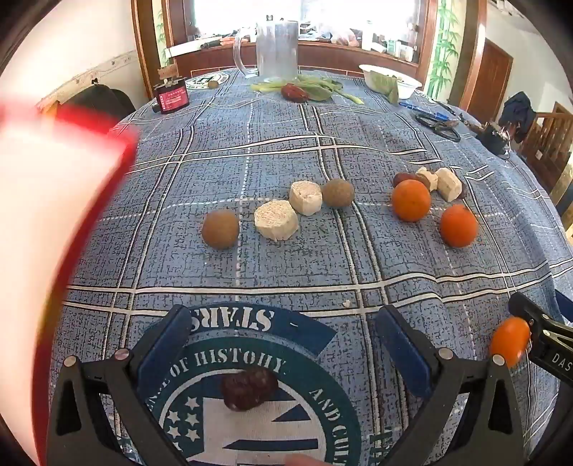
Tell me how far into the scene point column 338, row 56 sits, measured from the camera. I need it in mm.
The depth is 632 millimeters.

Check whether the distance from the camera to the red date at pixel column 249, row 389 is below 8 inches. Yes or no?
yes

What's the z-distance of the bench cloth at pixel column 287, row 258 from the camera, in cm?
Depth: 13.3 centimeters.

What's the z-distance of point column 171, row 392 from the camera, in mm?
Roughly 84 millimeters.

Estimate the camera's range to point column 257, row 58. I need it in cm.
That's 31.1 centimeters.

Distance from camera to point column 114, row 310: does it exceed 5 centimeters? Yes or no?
yes

